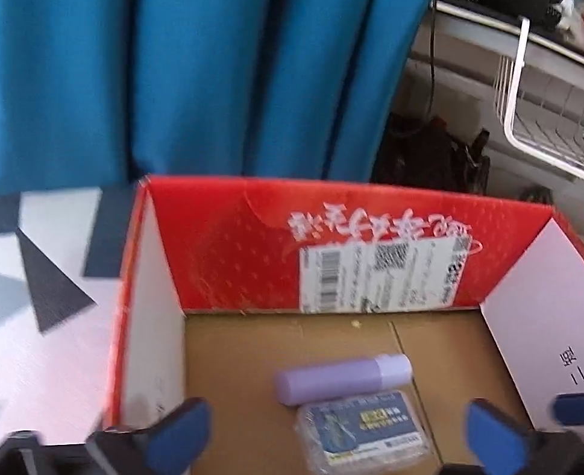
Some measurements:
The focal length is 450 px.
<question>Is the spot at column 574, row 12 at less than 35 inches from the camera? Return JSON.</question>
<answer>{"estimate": true}</answer>
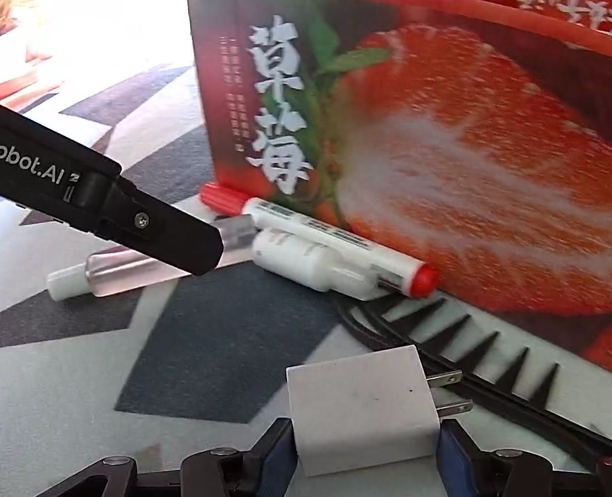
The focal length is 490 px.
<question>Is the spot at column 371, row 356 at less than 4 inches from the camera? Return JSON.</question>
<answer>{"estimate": false}</answer>
